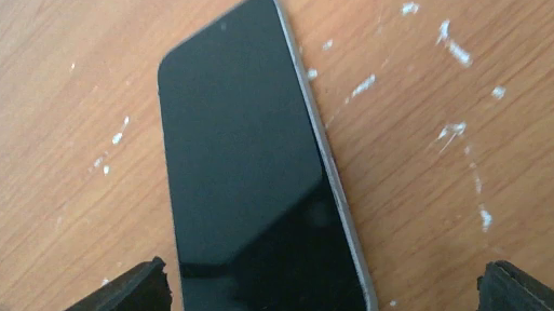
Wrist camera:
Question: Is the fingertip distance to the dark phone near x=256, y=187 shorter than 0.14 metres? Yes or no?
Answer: Yes

